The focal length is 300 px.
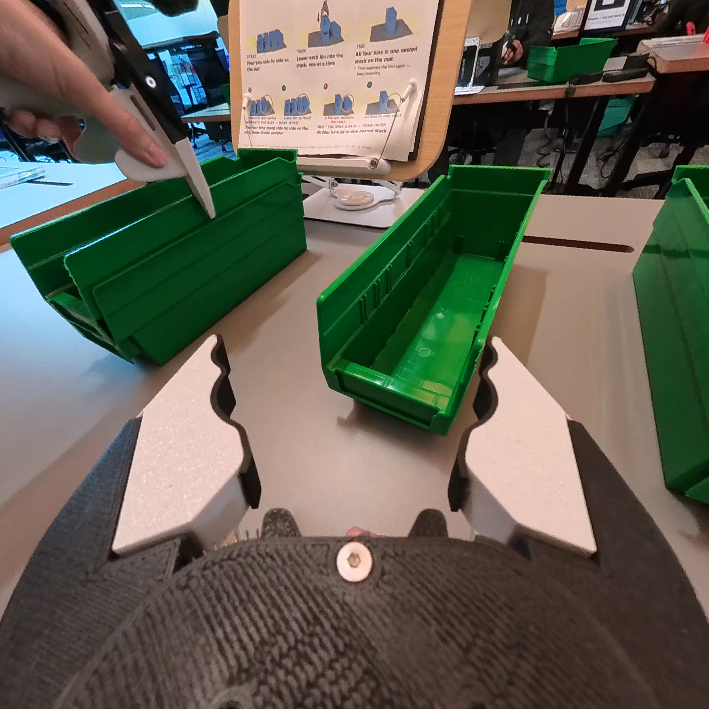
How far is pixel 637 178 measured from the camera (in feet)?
5.993

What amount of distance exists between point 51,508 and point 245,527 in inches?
6.03

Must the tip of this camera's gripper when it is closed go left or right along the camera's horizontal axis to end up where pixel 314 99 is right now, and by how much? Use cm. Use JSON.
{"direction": "left", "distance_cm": 5.4}

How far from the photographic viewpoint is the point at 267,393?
274 mm

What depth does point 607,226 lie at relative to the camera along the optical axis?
41.1 centimetres

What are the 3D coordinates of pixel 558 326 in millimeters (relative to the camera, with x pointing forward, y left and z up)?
(294, -201, 28)

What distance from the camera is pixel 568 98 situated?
1159 mm

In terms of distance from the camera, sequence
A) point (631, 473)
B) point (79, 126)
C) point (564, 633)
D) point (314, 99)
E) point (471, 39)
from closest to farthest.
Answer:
point (564, 633), point (631, 473), point (79, 126), point (314, 99), point (471, 39)

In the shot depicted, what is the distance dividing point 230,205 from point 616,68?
5.827ft

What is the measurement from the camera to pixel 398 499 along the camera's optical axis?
20.0cm

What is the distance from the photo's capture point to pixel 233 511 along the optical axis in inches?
2.72

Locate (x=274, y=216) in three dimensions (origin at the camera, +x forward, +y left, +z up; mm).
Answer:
(371, 100, 173)

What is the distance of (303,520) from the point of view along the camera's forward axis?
197 millimetres

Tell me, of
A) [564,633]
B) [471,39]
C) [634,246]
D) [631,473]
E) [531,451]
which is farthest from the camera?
[471,39]

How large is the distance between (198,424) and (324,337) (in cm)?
13.1

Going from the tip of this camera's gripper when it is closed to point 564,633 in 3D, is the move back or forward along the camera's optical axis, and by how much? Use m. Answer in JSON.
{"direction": "back", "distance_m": 0.110}

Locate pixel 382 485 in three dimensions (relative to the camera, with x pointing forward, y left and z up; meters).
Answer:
(0.207, -0.019, -0.091)

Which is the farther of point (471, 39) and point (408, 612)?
point (471, 39)

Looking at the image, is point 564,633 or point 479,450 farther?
point 479,450

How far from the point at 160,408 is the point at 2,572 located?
24.1cm

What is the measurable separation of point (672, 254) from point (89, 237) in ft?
1.733

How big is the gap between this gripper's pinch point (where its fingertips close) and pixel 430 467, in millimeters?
124

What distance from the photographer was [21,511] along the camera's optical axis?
0.220 meters

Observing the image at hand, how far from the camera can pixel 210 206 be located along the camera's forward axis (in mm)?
285

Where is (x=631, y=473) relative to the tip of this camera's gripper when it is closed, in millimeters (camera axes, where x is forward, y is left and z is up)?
(43, -182, -93)

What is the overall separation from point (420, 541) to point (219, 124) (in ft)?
8.527

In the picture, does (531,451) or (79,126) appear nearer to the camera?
(531,451)
